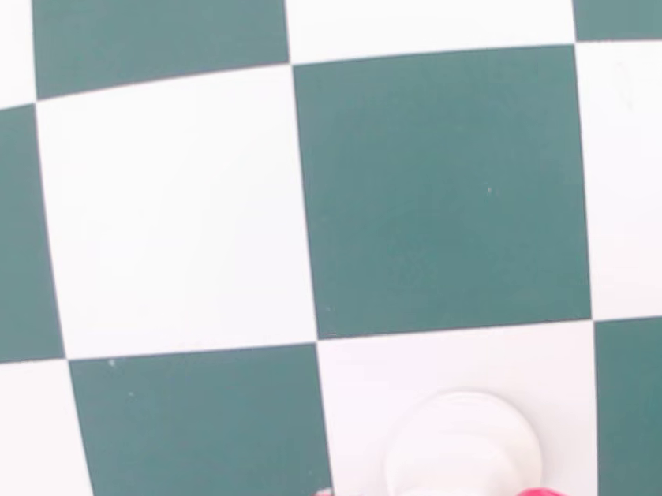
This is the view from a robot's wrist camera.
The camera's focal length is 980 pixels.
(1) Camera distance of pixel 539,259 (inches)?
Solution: 5.0 in.
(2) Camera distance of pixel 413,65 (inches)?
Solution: 4.9 in.
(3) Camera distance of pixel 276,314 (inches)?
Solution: 5.2 in.
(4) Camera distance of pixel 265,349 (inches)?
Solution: 5.3 in.
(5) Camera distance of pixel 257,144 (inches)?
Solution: 5.1 in.
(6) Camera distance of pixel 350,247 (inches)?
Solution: 5.1 in.
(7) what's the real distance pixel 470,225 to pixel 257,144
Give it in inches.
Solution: 1.2 in.
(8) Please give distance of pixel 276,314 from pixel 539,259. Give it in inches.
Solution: 1.4 in.
